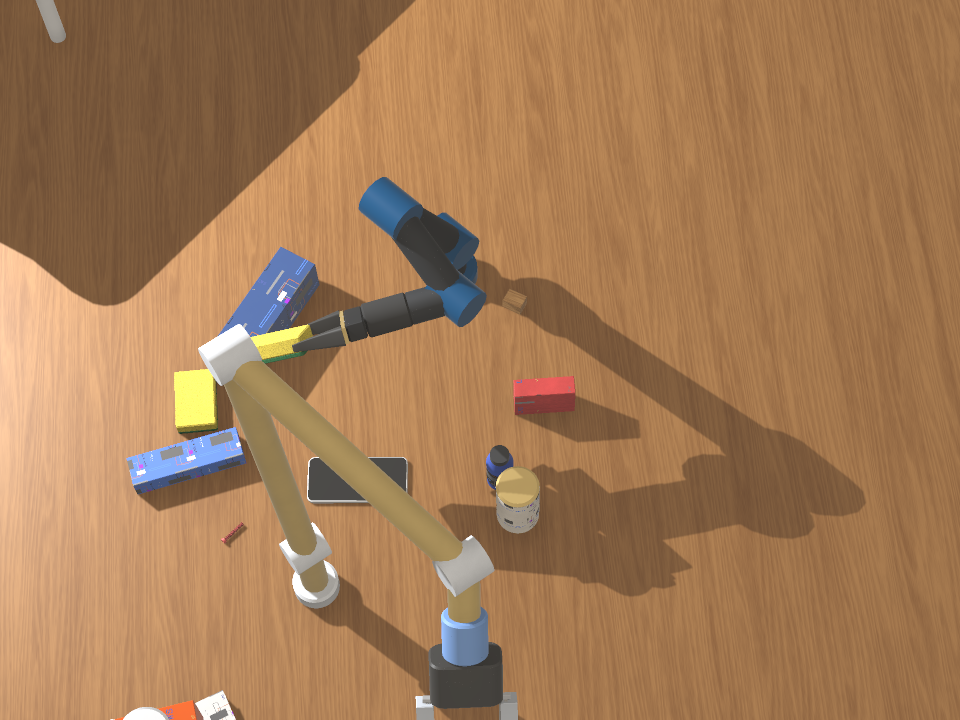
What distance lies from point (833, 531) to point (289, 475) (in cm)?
89.8

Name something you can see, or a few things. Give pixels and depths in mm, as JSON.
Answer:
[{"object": "block", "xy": [514, 301], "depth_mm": 3094}, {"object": "bottle", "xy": [497, 463], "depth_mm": 2898}]

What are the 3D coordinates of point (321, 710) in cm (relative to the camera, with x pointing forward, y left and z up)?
(284.0, 23.6, -52.2)

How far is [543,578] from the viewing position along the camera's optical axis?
2921 mm

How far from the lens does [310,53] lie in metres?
3.339

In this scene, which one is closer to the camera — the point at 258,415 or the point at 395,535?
the point at 258,415

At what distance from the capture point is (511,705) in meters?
2.434

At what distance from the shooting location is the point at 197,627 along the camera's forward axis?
2.898 m

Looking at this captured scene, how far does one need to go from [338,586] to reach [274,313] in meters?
0.455

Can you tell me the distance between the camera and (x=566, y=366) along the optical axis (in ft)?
10.081

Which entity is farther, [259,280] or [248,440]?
[259,280]

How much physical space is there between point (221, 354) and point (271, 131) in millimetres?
1076

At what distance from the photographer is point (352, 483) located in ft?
7.600

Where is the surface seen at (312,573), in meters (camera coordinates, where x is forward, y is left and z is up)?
(2.803, 0.246, -0.314)

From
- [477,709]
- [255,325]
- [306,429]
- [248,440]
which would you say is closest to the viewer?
[306,429]

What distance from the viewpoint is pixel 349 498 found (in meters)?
2.974

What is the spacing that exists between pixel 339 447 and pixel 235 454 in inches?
27.78

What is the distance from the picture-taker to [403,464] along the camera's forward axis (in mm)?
2997
